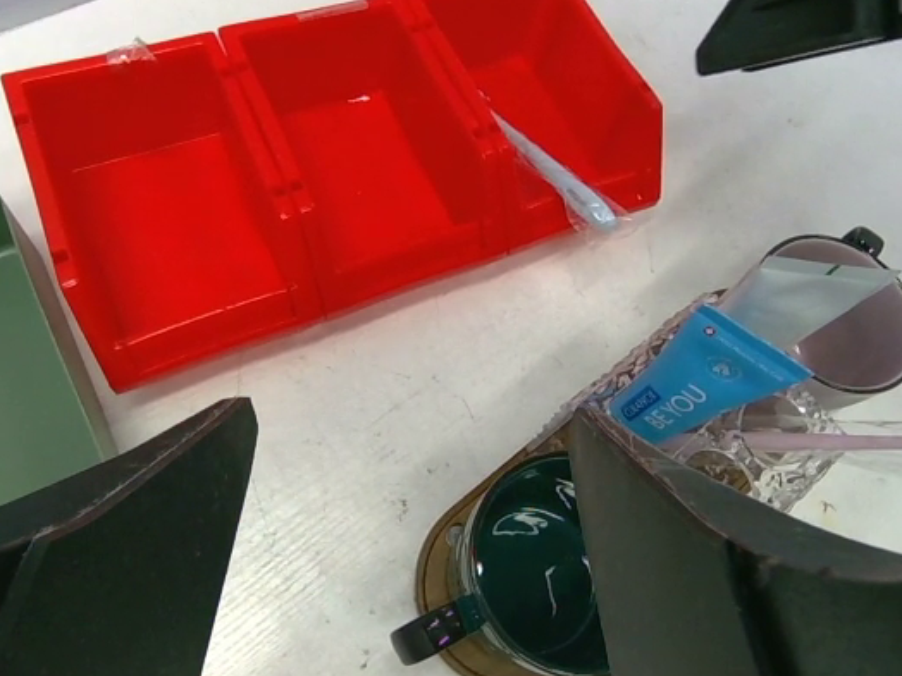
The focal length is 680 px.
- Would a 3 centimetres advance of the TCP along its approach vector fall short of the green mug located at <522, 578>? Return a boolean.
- true
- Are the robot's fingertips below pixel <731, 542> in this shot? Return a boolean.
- false
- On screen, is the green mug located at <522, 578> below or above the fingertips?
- below
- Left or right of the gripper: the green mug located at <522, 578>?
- right
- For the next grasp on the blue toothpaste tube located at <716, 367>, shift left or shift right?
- right
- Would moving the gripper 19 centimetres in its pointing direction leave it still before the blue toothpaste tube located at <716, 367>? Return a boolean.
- false
